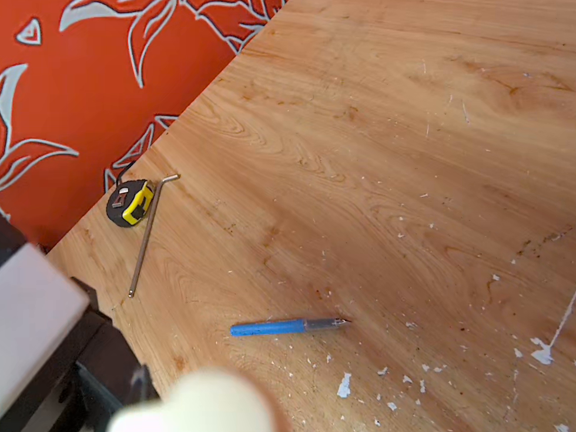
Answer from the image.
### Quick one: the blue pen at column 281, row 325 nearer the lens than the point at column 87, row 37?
Yes

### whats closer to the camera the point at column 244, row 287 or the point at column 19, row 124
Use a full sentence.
Comparing the point at column 244, row 287 with the point at column 19, row 124, the nearer to the camera is the point at column 244, row 287.

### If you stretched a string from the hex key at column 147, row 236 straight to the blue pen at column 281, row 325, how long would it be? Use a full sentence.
The segment joining the hex key at column 147, row 236 and the blue pen at column 281, row 325 has a length of 250 mm.

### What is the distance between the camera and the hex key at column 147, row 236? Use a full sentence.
The depth of the hex key at column 147, row 236 is 552 mm.

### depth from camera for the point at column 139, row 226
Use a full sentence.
From the lens, the point at column 139, row 226 is about 571 mm away.

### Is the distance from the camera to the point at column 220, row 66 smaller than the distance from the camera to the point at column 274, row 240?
No

